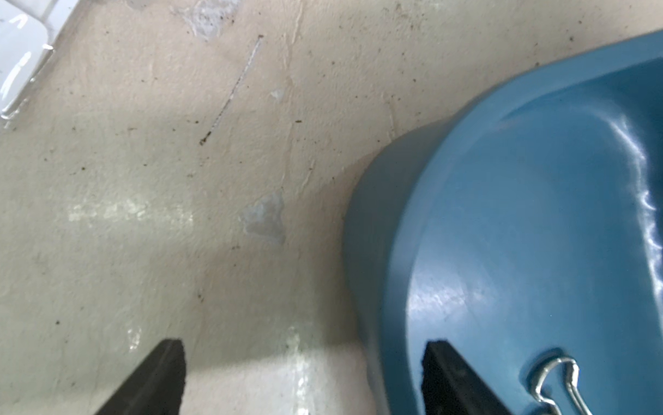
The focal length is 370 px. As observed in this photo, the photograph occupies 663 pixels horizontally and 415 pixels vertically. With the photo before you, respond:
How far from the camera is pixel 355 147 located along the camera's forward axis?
0.132 m

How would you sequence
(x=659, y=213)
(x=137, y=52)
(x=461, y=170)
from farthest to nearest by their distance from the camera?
(x=659, y=213) > (x=461, y=170) > (x=137, y=52)

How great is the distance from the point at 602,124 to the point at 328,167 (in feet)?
0.382

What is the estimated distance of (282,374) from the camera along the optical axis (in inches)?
5.38

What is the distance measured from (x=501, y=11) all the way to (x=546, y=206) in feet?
0.243

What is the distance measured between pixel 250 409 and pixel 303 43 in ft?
0.394

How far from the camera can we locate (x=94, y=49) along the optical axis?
0.349ft

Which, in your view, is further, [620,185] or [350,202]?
[620,185]

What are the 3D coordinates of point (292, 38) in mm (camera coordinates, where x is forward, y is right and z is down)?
(121, -14, -55)

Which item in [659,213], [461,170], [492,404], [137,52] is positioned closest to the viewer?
[492,404]

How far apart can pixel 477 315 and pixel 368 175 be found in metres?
0.069

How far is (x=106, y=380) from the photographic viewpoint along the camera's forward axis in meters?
0.123

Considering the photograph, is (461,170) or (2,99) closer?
(2,99)

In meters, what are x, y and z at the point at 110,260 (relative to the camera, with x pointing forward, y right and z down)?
(0.118, -0.071, 0.015)

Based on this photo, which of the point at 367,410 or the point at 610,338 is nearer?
the point at 367,410

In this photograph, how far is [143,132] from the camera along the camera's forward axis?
11.4 cm

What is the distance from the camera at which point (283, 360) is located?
136 mm

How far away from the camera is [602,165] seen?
15.6 cm

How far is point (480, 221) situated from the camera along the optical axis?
14.6 cm

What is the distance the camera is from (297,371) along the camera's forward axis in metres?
0.138

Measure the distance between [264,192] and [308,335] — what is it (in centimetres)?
5.0

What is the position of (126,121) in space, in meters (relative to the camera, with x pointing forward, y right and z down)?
(0.112, -0.066, -0.026)

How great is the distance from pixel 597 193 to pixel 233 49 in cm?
15.4
